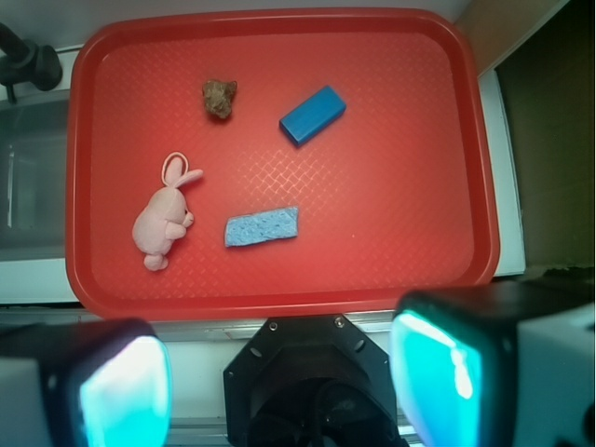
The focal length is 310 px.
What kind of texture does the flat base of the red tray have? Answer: A raised crisscross pattern
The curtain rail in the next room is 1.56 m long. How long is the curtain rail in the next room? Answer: 1.56 m
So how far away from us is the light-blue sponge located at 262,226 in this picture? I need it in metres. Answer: 0.270 metres
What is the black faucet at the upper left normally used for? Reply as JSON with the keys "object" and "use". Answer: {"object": "faucet", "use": "running water into a sink"}
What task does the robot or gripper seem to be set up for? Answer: Picking up small objects
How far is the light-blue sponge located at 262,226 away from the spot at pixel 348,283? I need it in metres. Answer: 0.098 metres
